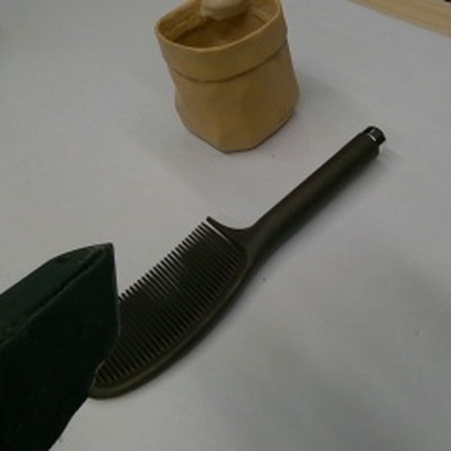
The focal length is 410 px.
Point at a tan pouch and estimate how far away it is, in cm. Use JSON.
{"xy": [228, 55], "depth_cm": 22.1}
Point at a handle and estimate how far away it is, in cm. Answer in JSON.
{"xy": [311, 194], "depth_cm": 23.5}
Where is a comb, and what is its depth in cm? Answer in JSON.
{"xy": [171, 305], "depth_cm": 20.9}
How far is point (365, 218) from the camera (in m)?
0.238
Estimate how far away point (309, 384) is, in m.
0.185
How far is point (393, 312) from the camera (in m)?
0.202
